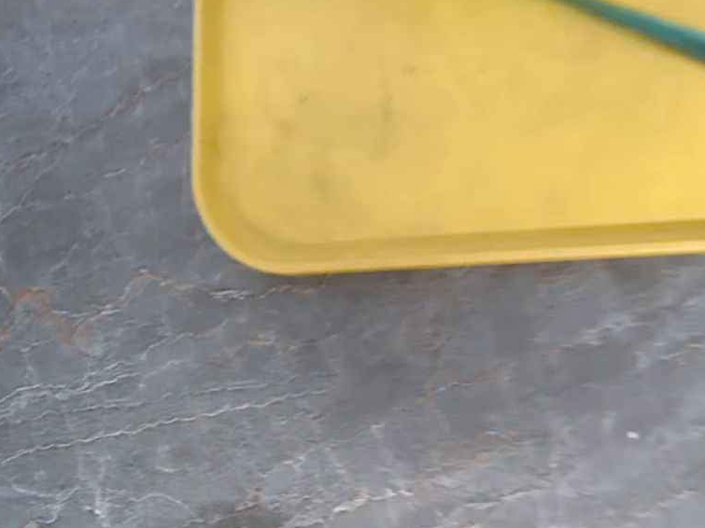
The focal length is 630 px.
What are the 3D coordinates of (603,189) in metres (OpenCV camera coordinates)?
(0.086, -0.024, 0.210)

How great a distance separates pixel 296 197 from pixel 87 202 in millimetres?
85

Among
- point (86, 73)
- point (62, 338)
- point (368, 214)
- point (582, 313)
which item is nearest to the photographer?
point (582, 313)

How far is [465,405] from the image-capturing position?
0.209 meters

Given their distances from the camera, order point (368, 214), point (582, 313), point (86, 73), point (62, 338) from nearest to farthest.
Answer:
point (582, 313) < point (368, 214) < point (62, 338) < point (86, 73)

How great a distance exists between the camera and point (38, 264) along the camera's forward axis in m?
0.272

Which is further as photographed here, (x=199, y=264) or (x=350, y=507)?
(x=199, y=264)

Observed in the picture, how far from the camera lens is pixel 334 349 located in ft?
0.748

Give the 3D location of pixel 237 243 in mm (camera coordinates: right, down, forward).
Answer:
(-38, -5, 234)

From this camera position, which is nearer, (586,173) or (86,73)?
(586,173)

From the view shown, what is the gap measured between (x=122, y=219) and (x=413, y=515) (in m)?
0.153

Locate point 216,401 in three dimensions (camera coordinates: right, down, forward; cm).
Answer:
(-4.8, 4.8, 23.7)

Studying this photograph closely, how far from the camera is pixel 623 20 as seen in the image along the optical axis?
21.9 cm

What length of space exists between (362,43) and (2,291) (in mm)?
165

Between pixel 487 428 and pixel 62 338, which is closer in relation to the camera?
pixel 487 428

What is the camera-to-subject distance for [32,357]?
263 mm

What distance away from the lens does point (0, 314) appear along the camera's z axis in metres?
0.272

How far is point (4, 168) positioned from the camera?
0.938 feet

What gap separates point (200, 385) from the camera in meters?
0.240

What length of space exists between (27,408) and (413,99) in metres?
0.181

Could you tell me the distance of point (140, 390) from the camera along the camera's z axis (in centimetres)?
24.7

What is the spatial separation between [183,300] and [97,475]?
6.8cm

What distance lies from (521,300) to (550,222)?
27 millimetres
